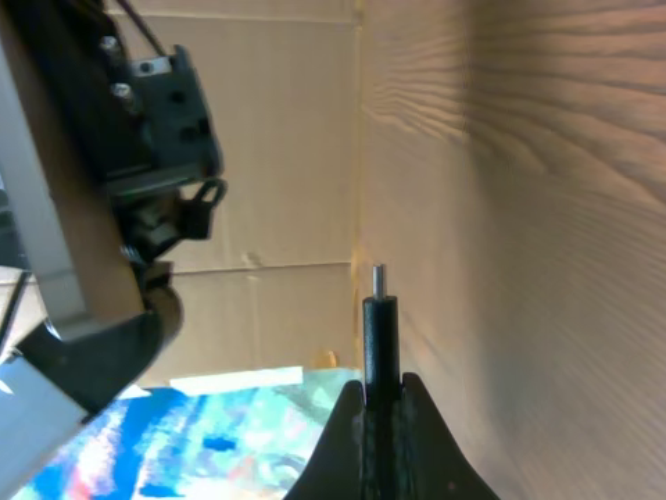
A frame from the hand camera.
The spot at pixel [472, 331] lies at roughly 318 mm from the camera.
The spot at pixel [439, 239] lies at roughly 377 mm from the camera.
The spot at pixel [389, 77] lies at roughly 508 mm from the camera.
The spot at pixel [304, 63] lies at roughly 662 mm from the camera.
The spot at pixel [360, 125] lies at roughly 688 mm from the camera.
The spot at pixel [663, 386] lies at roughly 154 mm from the camera.
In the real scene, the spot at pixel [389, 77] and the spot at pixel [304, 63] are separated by 202 mm, point to point.
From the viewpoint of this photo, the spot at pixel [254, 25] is 638 mm away.
